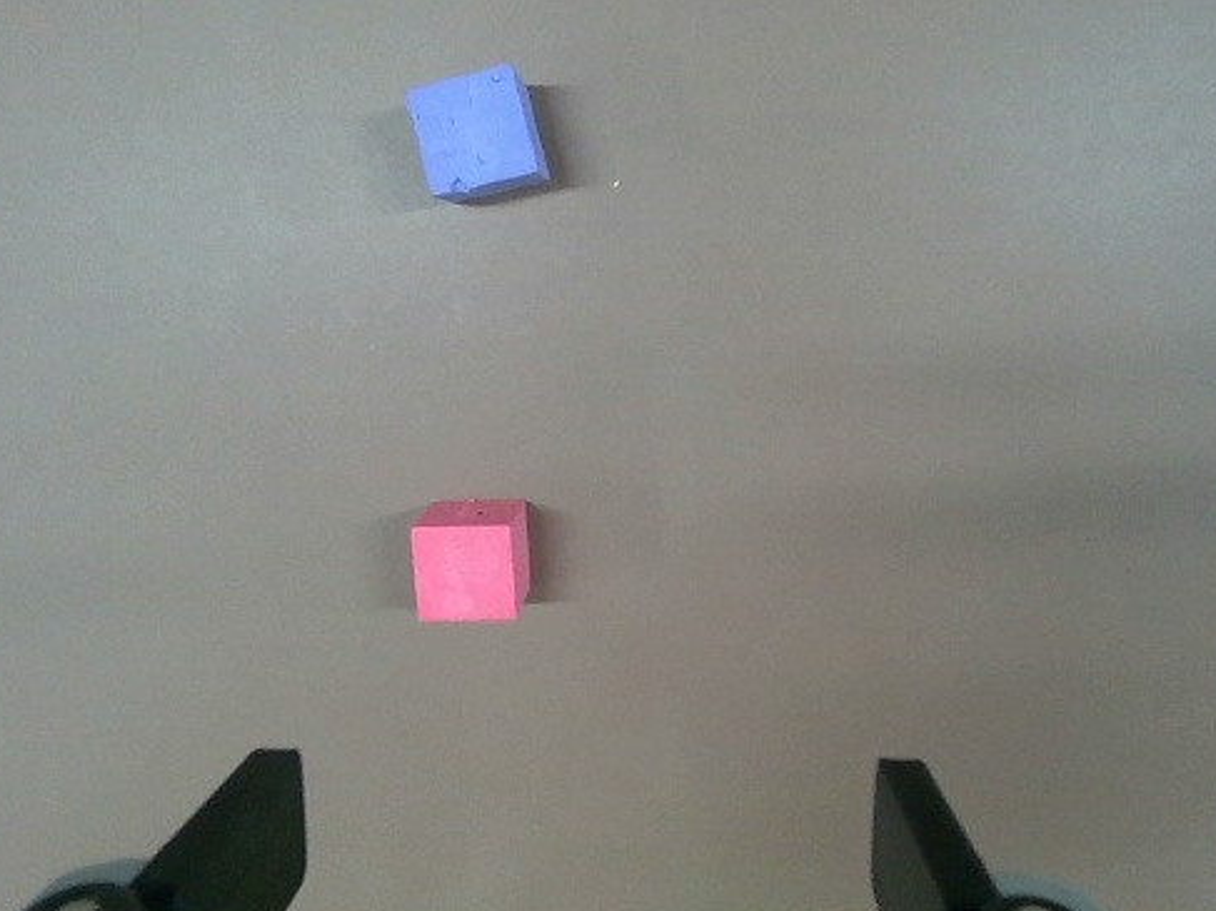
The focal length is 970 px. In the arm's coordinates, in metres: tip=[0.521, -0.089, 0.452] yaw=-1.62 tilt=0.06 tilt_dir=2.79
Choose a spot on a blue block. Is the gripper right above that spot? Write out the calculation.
Blue block: at (475, 123)
Where the gripper would land: (649, 441)
Offset right in the picture ≈ -0.090 m
Offset up in the picture ≈ 0.186 m
Picture right, in the arm's axes = (cos(yaw), sin(yaw)) = (cos(-1.62), sin(-1.62)) = (-0.049, -0.999)
Picture up, in the arm's axes = (-sin(yaw), cos(yaw)) = (0.999, -0.049)
Move = offset right × picture right + offset up × picture up = -0.090 × (-0.049, -0.999) + 0.186 × (0.999, -0.049) = (0.190, 0.081) m
New position = tip + move = (0.521, -0.089) + (0.190, 0.081) = (0.711, -0.008) m
Length of the move = √(0.190² + 0.081²) = 0.207 m
Lined up (within 0.02 m)? 0.207 ≥ 0.02, so no
